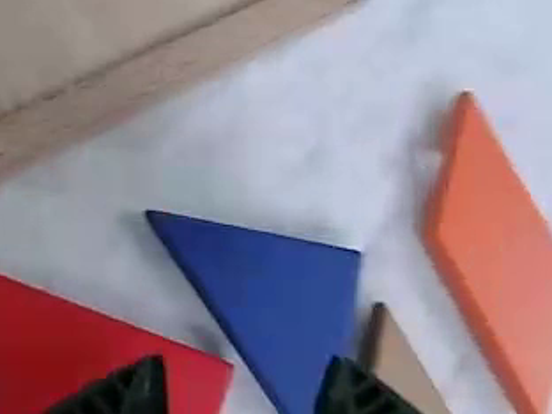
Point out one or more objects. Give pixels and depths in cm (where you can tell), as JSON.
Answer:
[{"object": "red triangle", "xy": [69, 360], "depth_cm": 15.7}, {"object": "orange parallelogram", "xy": [496, 253], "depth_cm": 18.3}, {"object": "blue triangle", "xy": [271, 291], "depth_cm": 17.0}, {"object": "brown triangle", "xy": [404, 377]}]

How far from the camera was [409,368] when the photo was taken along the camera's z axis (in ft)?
0.578

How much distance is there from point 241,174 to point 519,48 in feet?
0.251

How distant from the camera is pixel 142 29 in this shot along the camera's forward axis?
0.180m

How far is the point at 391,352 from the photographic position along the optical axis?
176mm

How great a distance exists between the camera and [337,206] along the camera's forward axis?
185 millimetres

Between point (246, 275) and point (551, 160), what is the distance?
82 mm

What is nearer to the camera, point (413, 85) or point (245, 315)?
point (245, 315)

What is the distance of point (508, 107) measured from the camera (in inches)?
7.85

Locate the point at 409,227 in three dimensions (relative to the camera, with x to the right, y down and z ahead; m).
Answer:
(0.031, 0.005, 0.189)

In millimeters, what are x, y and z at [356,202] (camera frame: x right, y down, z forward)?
(18, -1, 186)

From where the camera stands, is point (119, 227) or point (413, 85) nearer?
point (119, 227)

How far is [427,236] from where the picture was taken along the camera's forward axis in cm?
18.5

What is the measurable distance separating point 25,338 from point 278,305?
53mm

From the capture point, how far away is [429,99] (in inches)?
7.66

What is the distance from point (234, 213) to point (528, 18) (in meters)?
0.088

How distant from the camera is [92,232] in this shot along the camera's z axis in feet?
0.559
